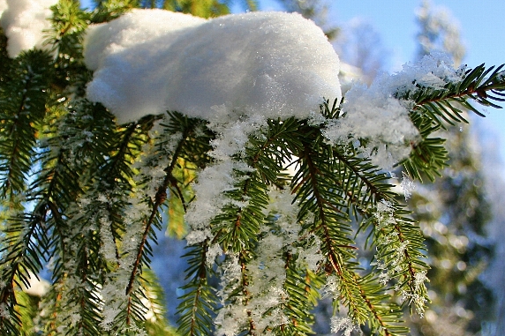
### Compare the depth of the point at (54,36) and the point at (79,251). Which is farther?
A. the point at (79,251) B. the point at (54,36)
B

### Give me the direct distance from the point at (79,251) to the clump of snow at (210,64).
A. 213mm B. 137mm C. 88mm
A

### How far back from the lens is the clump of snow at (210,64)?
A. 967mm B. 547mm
B

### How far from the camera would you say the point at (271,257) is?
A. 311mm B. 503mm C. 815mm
B

